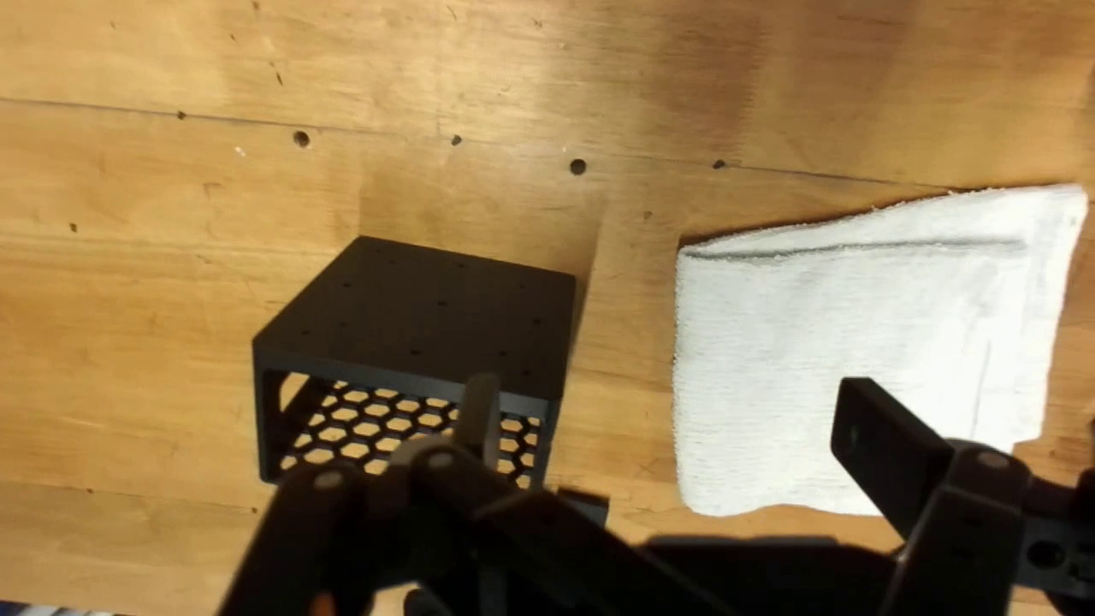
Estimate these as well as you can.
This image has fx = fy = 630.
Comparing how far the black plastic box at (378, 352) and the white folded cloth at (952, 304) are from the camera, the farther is the white folded cloth.
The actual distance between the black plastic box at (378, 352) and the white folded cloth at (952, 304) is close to 320 mm.
